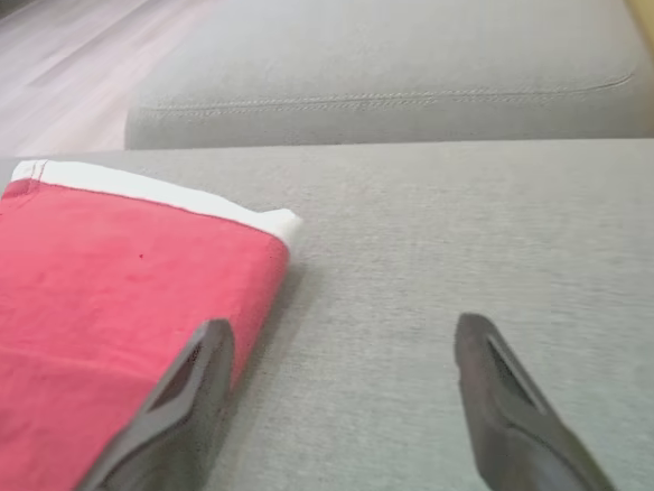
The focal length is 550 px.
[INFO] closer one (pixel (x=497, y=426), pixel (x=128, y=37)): pixel (x=497, y=426)
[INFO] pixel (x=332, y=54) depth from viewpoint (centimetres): 57.0
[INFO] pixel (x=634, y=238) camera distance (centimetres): 25.1
